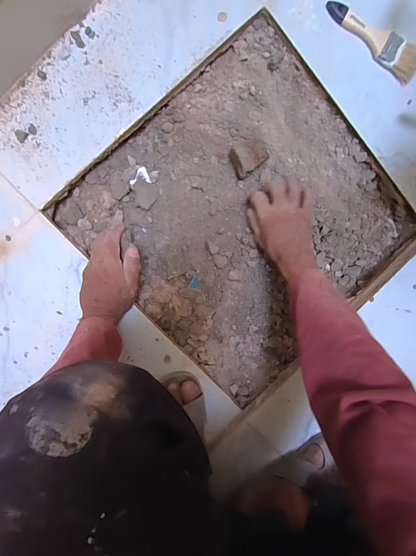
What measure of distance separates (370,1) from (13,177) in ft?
2.219

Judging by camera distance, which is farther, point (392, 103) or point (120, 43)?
point (392, 103)

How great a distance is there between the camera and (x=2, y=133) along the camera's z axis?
47.3 cm

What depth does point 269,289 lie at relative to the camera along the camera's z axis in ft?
1.865

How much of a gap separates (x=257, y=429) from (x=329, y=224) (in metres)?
0.410

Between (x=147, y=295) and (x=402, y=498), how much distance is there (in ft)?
1.483

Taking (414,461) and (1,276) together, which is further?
(1,276)

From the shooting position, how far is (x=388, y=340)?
1.736 ft

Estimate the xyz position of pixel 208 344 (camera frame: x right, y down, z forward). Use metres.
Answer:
(0.002, 0.133, 0.575)

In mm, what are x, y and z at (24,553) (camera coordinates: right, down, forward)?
(-78, 117, 121)

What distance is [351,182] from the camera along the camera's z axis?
57.0 centimetres

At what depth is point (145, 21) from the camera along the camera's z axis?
19.21 inches

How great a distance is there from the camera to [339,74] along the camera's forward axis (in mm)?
530

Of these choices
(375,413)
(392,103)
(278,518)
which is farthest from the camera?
(392,103)

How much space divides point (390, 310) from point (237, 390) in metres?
0.324

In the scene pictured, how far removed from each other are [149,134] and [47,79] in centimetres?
16.4

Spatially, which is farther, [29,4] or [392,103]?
[392,103]

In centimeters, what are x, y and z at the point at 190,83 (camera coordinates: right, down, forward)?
(-2.9, -33.7, 52.9)

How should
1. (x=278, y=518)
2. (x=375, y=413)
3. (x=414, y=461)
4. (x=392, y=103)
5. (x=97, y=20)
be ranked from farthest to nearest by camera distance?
1. (x=392, y=103)
2. (x=97, y=20)
3. (x=278, y=518)
4. (x=375, y=413)
5. (x=414, y=461)

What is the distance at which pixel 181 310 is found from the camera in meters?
0.554

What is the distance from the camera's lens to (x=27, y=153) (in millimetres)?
478

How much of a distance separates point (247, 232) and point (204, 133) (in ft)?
0.627

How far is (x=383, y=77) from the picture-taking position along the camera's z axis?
53.1cm
